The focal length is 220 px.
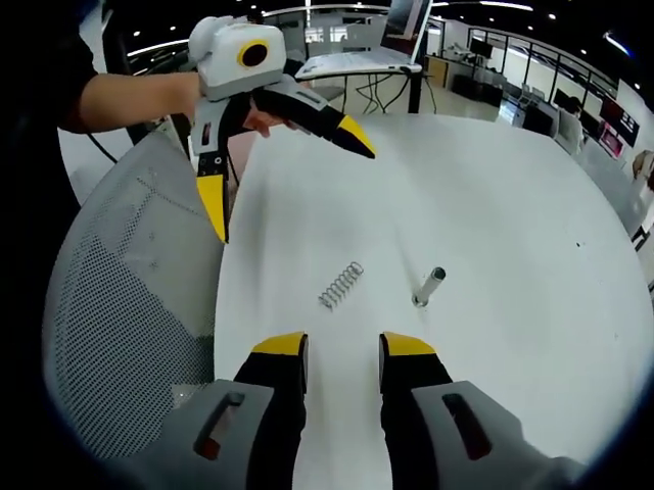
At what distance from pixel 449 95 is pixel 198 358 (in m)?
5.09

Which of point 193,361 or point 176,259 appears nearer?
point 193,361

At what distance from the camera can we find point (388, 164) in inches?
13.25

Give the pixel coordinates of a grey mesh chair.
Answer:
[134, 307]

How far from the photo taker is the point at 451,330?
0.569 feet

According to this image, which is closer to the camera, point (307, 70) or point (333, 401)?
point (333, 401)

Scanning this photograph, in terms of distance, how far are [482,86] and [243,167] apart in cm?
523.1

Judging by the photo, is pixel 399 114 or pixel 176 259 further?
pixel 399 114

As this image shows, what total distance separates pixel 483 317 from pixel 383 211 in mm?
176

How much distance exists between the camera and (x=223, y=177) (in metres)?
0.13

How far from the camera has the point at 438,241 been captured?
23.7cm

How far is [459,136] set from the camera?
41.9 centimetres

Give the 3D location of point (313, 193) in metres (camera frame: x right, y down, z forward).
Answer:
(-0.032, -0.069, 0.300)

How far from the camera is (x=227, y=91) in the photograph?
12.1 centimetres

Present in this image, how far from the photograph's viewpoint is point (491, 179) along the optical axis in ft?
1.03

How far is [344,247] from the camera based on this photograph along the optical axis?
0.24 m

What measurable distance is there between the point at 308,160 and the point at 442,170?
0.767 ft

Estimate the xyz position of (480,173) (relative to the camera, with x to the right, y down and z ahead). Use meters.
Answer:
(0.270, -0.128, 0.324)
